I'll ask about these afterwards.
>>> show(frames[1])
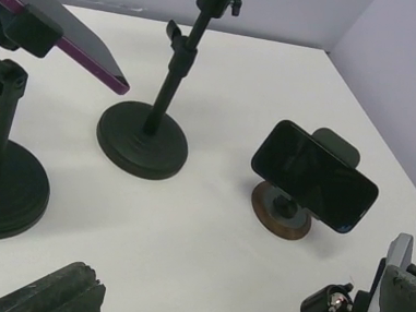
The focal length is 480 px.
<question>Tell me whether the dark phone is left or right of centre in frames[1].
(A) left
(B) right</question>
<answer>B</answer>
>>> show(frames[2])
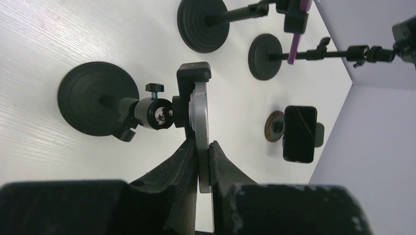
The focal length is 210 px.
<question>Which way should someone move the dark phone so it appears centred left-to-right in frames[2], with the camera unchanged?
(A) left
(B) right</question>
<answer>A</answer>
